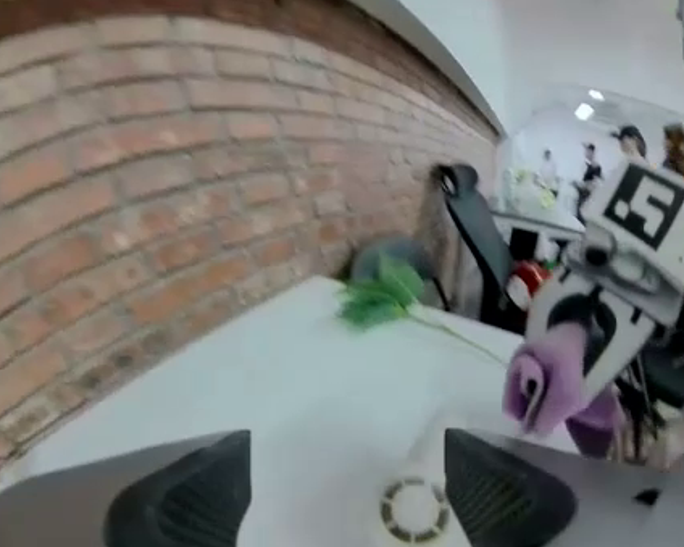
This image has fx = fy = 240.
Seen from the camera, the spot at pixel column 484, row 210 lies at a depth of 1117 mm.
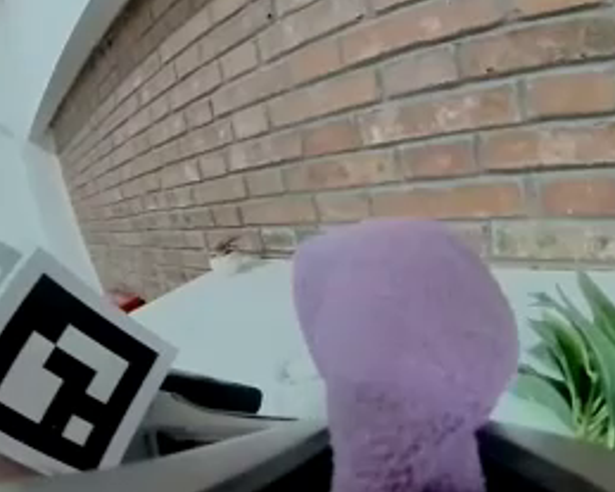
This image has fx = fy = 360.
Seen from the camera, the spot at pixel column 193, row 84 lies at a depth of 763 mm.
